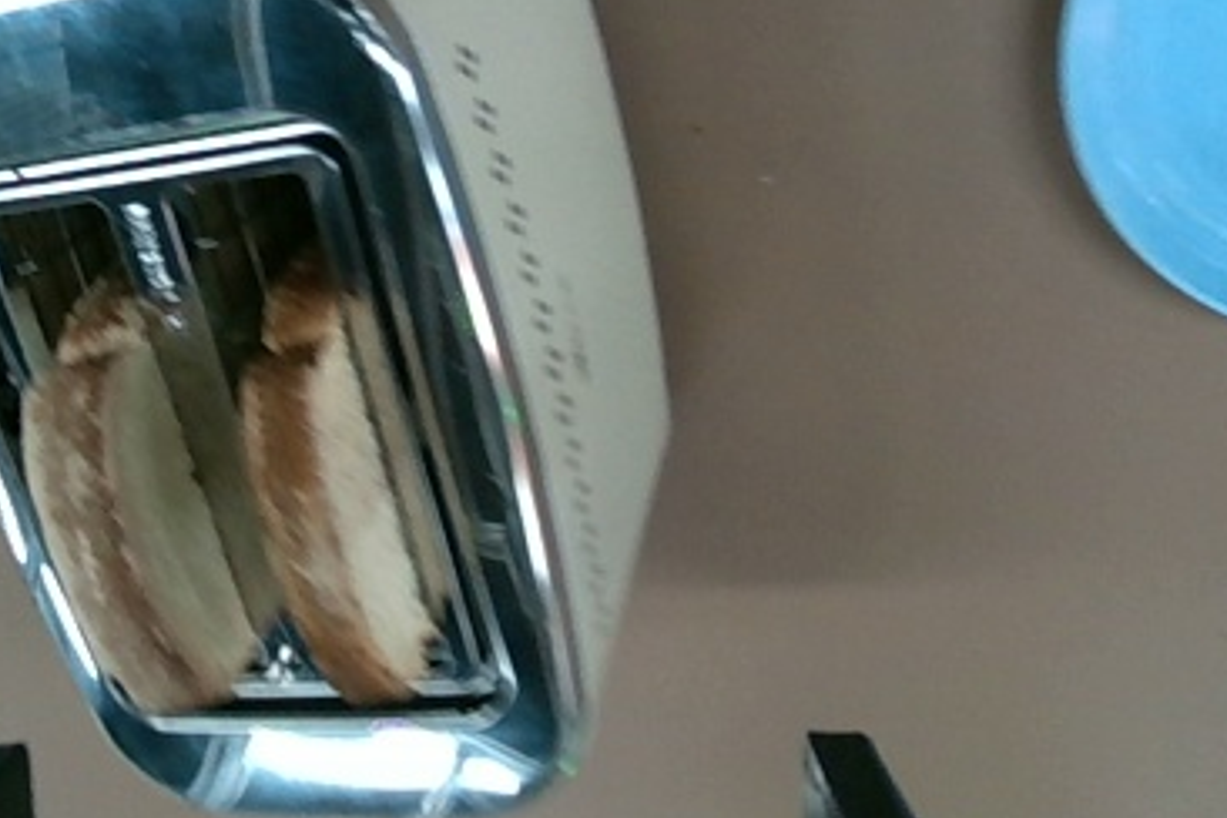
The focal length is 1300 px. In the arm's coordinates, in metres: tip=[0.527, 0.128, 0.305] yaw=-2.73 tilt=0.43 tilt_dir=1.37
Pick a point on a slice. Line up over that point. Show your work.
Slice: at (122, 511)
Where the gripper would land: (711, 78)
Offset right in the image ≈ -0.102 m
Offset up in the image ≈ -0.042 m
Image right, in the arm's axes = (cos(yaw), sin(yaw)) = (cos(-2.73), sin(-2.73)) = (-0.916, -0.400)
Image up, in the arm's axes = (-sin(yaw), cos(yaw)) = (0.400, -0.916)
Move = offset right × image right + offset up × image up = -0.102 × (-0.916, -0.400) + (-0.042) × (0.400, -0.916) = (0.077, 0.079) m
Goal = tip + move = (0.527, 0.128) + (0.077, 0.079) = (0.604, 0.207) m
Length of the move = √(0.077² + 0.079²) = 0.110 m
Already lined up (within 0.02 m)? 0.110 ≥ 0.02, so no
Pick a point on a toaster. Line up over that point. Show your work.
Toaster: at (226, 119)
Where the gripper would land: (711, 78)
Offset right in the image ≈ -0.086 m
Offset up in the image ≈ 0.038 m (measured in the arm's xy plane; from this camera angle, the point appears below the landing spot)
Image right, in the arm's axes = (cos(yaw), sin(yaw)) = (cos(-2.73), sin(-2.73)) = (-0.916, -0.400)
Image up, in the arm's axes = (-sin(yaw), cos(yaw)) = (0.400, -0.916)
Move = offset right × image right + offset up × image up = -0.086 × (-0.916, -0.400) + 0.038 × (0.400, -0.916) = (0.094, 0.000) m
Goal = tip + move = (0.527, 0.128) + (0.094, 0.000) = (0.621, 0.128) m
Length of the move = √(0.094² + 0.000²) = 0.094 m
Already lined up (within 0.02 m)? 0.094 ≥ 0.02, so no
